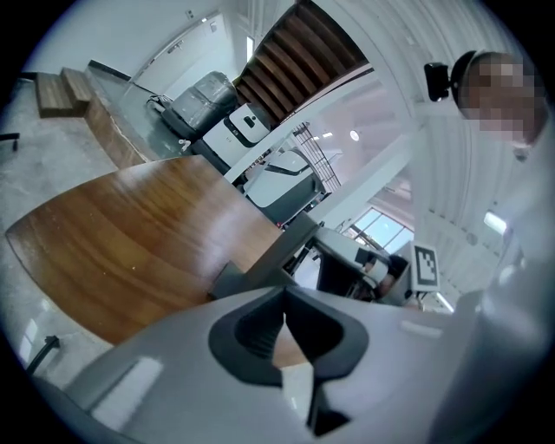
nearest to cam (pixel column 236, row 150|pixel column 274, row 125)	pixel column 236, row 150
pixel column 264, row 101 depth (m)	1.9
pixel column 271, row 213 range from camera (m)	1.5
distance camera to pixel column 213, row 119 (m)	1.5
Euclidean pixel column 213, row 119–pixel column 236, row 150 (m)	0.7
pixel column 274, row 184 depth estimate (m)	1.4
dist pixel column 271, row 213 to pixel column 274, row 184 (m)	0.3
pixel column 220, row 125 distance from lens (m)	1.4
